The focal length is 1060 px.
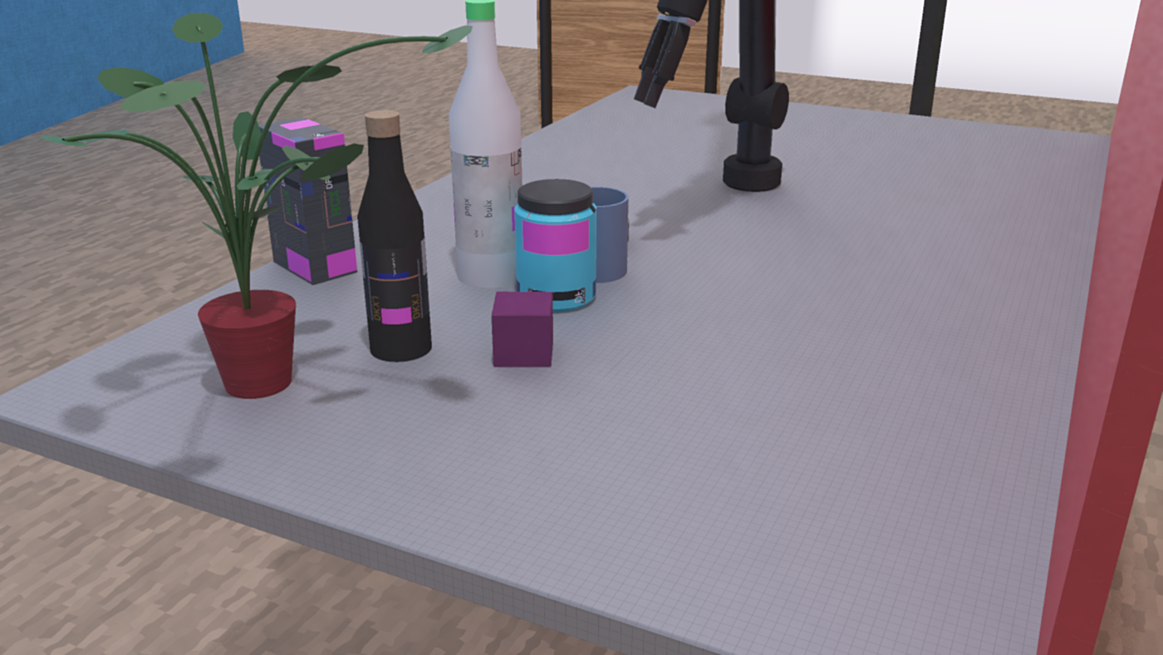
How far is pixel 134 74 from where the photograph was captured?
83.1 centimetres

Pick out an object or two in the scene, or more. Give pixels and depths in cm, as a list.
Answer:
- jar [556, 241]: 107.2 cm
- cube [522, 329]: 98.1 cm

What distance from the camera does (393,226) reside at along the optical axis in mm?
950

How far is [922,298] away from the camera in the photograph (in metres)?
1.14

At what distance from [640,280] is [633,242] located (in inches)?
4.77

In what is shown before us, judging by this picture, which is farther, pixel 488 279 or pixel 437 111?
pixel 437 111

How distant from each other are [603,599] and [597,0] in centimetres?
188.2

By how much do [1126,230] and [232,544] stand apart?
1617mm

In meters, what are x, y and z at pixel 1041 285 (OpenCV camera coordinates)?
(0.511, -0.047, 1.175)

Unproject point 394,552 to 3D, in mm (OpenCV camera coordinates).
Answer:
(-134, 160, 754)

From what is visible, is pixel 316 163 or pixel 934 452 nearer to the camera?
pixel 316 163

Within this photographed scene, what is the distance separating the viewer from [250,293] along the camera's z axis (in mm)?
966

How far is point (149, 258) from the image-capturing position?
3111mm

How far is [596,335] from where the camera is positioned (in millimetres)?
1061

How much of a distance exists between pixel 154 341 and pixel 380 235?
279mm

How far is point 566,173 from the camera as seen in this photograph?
5.109ft

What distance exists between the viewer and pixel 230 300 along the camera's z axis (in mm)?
953

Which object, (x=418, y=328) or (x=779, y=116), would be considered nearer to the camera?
(x=418, y=328)
